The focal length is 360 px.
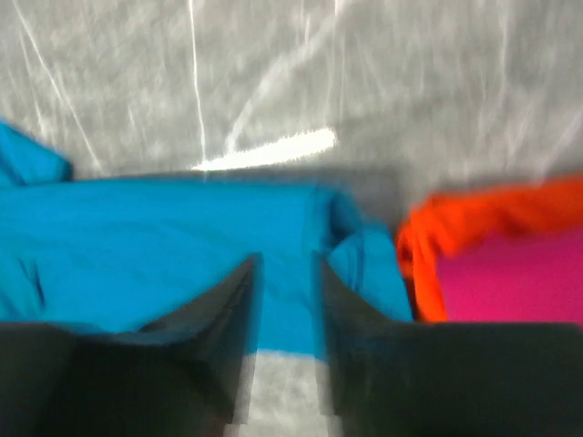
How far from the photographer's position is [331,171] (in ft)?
0.891

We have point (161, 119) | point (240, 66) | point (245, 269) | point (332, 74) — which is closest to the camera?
point (245, 269)

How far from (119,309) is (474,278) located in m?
0.354

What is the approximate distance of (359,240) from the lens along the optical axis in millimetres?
267

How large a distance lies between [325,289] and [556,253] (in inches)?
5.31

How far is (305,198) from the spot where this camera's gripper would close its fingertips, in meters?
0.131

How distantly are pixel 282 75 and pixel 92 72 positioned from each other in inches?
7.54

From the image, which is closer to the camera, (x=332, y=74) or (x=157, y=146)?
(x=332, y=74)

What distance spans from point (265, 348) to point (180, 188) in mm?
165

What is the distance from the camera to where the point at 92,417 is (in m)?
0.036

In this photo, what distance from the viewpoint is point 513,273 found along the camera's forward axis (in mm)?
175

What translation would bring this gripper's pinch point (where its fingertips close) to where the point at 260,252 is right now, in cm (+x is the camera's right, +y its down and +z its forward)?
(-2.7, 1.2, 15.6)

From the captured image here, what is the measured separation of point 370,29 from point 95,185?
28.7 centimetres

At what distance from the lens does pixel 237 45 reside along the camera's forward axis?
0.899ft

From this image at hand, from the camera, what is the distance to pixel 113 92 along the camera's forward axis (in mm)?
325

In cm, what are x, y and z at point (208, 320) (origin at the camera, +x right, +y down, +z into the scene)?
(-2.0, 2.3, 8.0)

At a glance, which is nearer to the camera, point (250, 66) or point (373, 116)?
point (373, 116)

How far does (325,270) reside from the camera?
12.4 centimetres

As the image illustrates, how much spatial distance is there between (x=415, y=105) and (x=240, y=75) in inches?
5.33

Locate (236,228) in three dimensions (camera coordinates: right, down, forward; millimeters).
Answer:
(-54, 10, 308)

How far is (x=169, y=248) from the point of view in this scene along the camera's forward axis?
13.35 inches

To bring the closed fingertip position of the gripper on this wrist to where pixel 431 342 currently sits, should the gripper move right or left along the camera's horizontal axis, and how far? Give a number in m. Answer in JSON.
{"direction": "right", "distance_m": 0.017}

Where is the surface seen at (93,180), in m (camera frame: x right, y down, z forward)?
(-0.203, -0.036, 0.352)

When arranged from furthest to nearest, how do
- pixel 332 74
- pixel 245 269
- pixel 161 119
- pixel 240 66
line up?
1. pixel 161 119
2. pixel 240 66
3. pixel 332 74
4. pixel 245 269

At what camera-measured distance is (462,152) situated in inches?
9.34

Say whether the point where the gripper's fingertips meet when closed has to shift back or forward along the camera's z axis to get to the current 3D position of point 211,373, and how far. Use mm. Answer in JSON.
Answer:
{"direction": "back", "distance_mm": 81}

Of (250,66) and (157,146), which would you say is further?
(157,146)
